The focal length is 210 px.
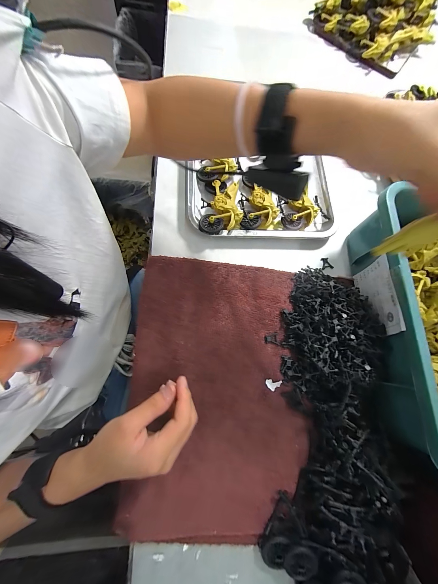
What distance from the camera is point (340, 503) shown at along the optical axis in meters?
0.24

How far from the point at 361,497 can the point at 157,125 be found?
470mm

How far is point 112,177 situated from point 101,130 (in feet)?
2.62

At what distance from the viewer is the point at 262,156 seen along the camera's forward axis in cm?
23.5

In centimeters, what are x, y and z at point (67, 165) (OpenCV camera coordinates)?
(-13.4, -11.2, 18.6)

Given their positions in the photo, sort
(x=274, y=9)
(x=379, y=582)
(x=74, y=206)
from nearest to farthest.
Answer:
(x=74, y=206) < (x=379, y=582) < (x=274, y=9)

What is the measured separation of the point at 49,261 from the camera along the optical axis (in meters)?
0.20

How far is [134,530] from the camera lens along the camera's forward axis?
0.24m

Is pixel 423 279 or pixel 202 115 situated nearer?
pixel 202 115

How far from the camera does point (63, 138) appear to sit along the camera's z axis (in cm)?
17.6

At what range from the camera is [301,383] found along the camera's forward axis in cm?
29.3

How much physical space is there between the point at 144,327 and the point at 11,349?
138 millimetres

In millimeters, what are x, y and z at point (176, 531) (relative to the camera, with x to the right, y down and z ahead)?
(-49, 276, 242)

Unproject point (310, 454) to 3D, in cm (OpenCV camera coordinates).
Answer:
(12.1, 21.5, 27.8)

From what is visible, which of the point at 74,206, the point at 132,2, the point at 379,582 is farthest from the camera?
the point at 132,2

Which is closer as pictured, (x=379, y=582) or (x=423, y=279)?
(x=379, y=582)

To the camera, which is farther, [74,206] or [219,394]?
[219,394]

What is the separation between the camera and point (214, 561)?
24.5 cm

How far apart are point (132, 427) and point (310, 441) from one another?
234 mm

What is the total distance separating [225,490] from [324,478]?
121 mm

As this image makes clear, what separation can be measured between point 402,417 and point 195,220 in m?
0.39

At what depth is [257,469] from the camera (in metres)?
0.27

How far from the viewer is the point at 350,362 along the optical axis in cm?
27.5
